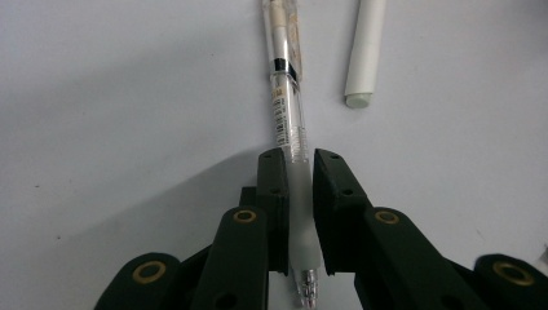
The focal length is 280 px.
Query: How much more distant than the surface at (154, 142) is the surface at (381, 109)?
(A) 1.0 cm
(B) 1.9 cm
(C) 3.3 cm
(D) 6.0 cm
Result: C
Query: I want to know how far the white capped marker at (365, 53) is from the camera.
(A) 26.5 cm
(B) 2.8 cm
(C) 6.0 cm
(D) 12.6 cm
Result: D
Query: So how far away from us is the surface at (269, 193) in this picture?
(A) 7.4 cm
(B) 3.6 cm
Result: A
Query: Could you estimate how far the surface at (74, 36) is from the camera?
(A) 10.4 cm
(B) 22.1 cm
Result: A
Query: Please compute the straight-line distance between the white capped marker at (365, 53) and the surface at (381, 109).
(A) 1.6 cm
(B) 2.9 cm
Result: B
Query: Give me the range from the camera to the surface at (257, 136).
(A) 4.1 cm
(B) 6.9 cm
(C) 11.7 cm
(D) 19.7 cm
Result: C
